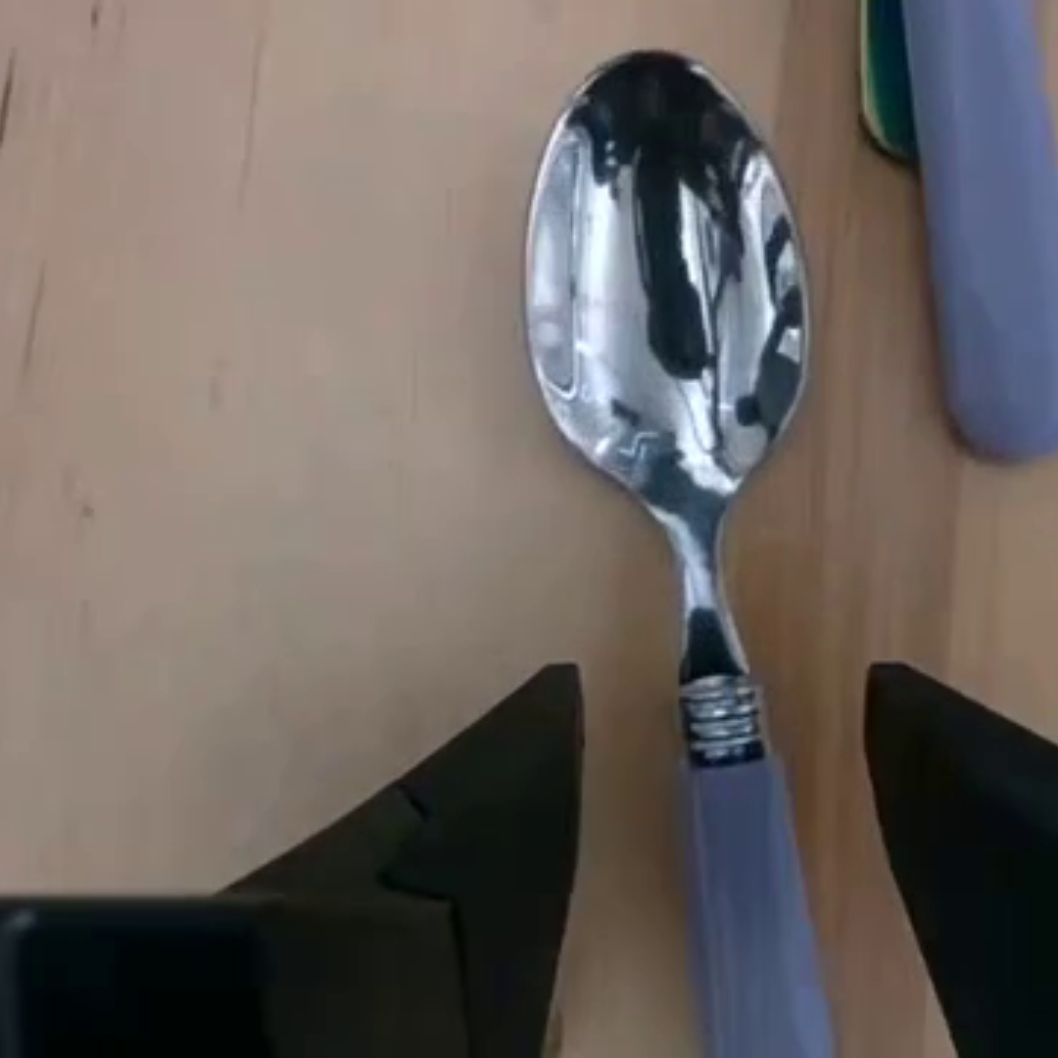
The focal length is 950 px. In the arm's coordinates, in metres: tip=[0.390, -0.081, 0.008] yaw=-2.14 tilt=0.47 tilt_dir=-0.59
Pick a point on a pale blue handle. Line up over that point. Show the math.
Pale blue handle: at (750, 921)
Spot straight below the gripper: (735, 692)
Error right in the picture ~ 0.002 m
Error up in the picture ~ -0.027 m
Picture right, in the arm's axes = (cos(yaw), sin(yaw)) = (cos(-2.14), sin(-2.14)) = (-0.539, -0.842)
Picture up, in the arm's axes = (-sin(yaw), cos(yaw)) = (0.842, -0.539)
Move = error right * picture right + error up * picture up = 0.002 * (-0.539, -0.842) + (-0.027) * (0.842, -0.539) = (-0.024, 0.013) m
Target = tip + move = (0.390, -0.081) + (-0.024, 0.013) = (0.366, -0.068) m
Distance to move = sqrt((-0.024)**2 + 0.013**2) = 0.027 m
Lined up to begin with (within 0.02 m)? 0.027 >= 0.02, so no
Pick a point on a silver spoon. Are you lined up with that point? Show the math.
Silver spoon: at (665, 280)
Spot straight below the gripper: (735, 692)
Error right in the picture ~ -0.009 m
Error up in the picture ~ 0.045 m
Picture right, in the arm's axes = (cos(yaw), sin(yaw)) = (cos(-2.14), sin(-2.14)) = (-0.539, -0.842)
Picture up, in the arm's axes = (-sin(yaw), cos(yaw)) = (0.842, -0.539)
Move = error right * picture right + error up * picture up = -0.009 * (-0.539, -0.842) + 0.045 * (0.842, -0.539) = (0.043, -0.017) m
Target = tip + move = (0.390, -0.081) + (0.043, -0.017) = (0.433, -0.098) m
Distance to move = sqrt(0.043**2 + (-0.017)**2) = 0.046 m
Lined up (within 0.02 m)? 0.046 >= 0.02, so no
